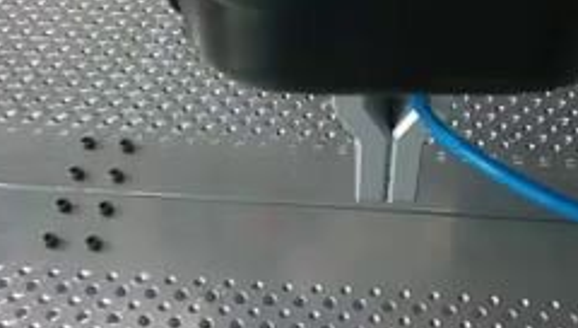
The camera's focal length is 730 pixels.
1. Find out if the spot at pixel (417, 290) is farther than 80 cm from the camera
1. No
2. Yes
1
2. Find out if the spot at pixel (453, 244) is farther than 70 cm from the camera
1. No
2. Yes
1
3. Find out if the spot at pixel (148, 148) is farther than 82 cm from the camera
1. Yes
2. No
2
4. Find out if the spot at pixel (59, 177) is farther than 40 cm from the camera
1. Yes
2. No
1
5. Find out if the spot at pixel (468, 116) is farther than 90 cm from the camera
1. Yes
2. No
2
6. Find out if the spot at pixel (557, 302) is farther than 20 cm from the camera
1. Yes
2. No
1
